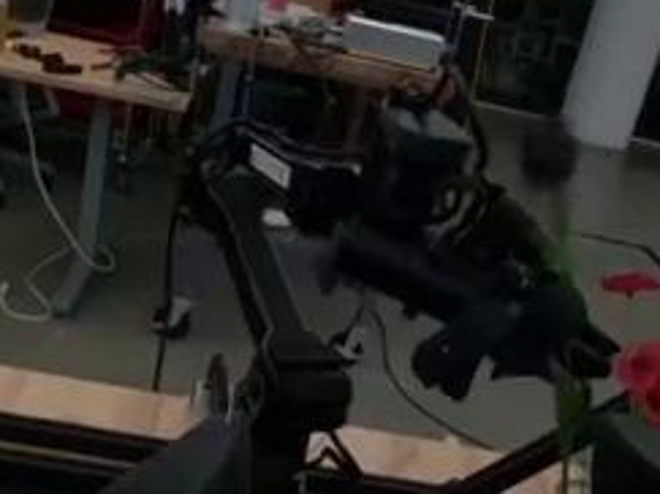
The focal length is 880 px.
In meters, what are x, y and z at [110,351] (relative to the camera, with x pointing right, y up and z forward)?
(-0.716, -0.343, 2.866)

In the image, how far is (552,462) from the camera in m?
0.753

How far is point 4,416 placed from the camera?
82.7cm

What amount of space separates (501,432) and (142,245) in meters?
1.719

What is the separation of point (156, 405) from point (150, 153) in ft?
13.793

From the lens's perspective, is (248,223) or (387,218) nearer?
(387,218)

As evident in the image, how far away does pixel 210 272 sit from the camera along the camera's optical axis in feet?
11.724

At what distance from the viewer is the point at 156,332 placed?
10.024 ft

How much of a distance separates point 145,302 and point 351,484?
251.1 cm

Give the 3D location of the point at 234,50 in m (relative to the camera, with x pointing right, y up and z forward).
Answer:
(-0.301, 0.624, 2.859)

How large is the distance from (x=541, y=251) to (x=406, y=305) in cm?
10.6

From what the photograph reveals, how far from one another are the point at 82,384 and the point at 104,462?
0.150m

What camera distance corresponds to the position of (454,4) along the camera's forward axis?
16.485 feet

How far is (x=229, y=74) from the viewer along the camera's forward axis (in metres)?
3.056

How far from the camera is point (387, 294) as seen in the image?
0.632 m

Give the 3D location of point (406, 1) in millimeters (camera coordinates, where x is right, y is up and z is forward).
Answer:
(419, 1337, 4898)

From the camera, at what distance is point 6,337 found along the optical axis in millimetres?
2806

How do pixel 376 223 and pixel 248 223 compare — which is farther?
pixel 248 223

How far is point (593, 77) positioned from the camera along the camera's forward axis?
604.1 centimetres

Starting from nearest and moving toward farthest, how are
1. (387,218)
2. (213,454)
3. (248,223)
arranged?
(213,454)
(387,218)
(248,223)

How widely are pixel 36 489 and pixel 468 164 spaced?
1.542 ft

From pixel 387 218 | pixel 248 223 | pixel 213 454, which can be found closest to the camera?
pixel 213 454

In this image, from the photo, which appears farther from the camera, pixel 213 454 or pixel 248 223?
pixel 248 223
